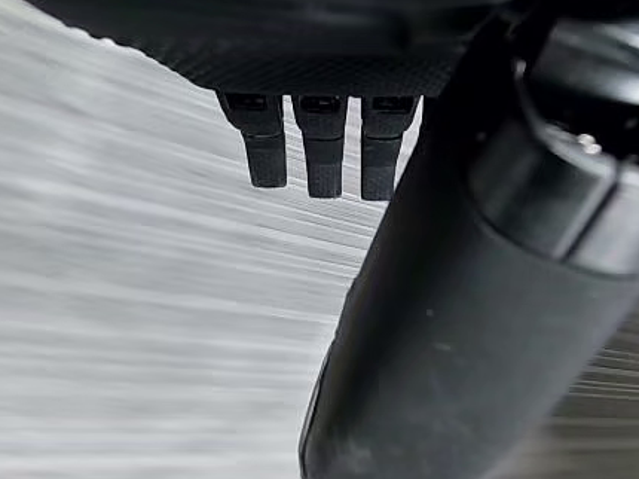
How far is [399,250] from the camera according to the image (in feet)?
0.20

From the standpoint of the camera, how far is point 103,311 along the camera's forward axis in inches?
22.45

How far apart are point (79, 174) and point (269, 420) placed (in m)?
0.42

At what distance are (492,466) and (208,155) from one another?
61.4 cm

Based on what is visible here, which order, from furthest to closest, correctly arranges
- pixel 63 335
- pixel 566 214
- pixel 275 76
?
pixel 63 335 > pixel 275 76 > pixel 566 214

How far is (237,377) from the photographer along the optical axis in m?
0.64

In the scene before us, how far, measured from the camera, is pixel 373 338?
0.07 metres

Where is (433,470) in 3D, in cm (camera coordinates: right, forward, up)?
(1.9, 7.4, -3.9)

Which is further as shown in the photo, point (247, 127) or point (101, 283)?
point (101, 283)

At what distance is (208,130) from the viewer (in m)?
0.64

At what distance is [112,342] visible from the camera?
57.3 cm

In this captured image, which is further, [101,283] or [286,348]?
[286,348]

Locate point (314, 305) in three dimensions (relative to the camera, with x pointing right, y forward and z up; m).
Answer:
(-0.007, 0.700, -0.102)

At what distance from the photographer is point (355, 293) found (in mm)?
75

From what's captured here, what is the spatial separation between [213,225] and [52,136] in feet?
0.71

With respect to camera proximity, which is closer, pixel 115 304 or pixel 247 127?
pixel 247 127

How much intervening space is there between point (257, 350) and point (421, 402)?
24.12 inches

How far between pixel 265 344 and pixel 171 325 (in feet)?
0.44

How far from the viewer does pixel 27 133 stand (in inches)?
21.38

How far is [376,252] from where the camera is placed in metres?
0.07

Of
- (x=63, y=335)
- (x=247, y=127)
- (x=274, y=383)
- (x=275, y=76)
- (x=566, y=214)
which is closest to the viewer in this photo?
(x=566, y=214)

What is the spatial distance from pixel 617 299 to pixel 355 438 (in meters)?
0.05

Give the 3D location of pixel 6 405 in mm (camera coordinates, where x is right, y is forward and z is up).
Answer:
(-345, 522, -183)
